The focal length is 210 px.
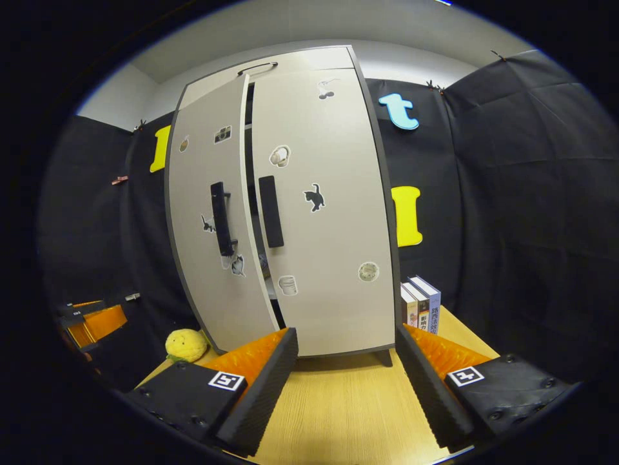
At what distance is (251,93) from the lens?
0.37 m

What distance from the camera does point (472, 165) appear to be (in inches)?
28.64

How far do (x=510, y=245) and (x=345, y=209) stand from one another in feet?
2.62

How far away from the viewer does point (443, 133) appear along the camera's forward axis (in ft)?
2.68

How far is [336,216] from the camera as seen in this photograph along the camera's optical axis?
38.6cm

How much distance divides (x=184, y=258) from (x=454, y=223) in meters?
1.11

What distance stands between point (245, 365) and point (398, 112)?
46.16 inches

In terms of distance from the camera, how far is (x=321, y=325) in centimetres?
40.9

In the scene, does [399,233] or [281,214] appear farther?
[399,233]

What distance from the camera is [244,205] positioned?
36.4 cm

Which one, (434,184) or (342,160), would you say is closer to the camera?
(342,160)

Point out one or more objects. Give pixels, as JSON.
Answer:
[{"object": "yellow plush", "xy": [184, 345]}]

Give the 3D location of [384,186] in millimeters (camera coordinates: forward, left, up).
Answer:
(386, -149, 107)

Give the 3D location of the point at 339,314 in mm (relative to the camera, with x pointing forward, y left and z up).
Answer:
(407, -59, -198)

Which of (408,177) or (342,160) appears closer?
(342,160)

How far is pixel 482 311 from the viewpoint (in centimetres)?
68.0

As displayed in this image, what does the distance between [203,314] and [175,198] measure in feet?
1.07

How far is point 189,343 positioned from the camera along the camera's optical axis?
1.834 ft
